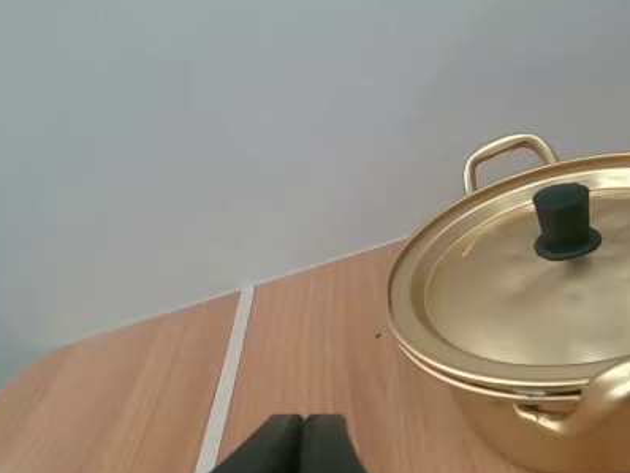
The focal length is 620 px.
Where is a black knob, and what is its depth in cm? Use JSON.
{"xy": [562, 204], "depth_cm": 24.2}
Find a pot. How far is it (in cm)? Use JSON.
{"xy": [594, 299], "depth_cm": 22.7}
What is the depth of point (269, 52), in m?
0.399
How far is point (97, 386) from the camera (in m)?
0.442
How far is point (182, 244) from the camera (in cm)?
47.2
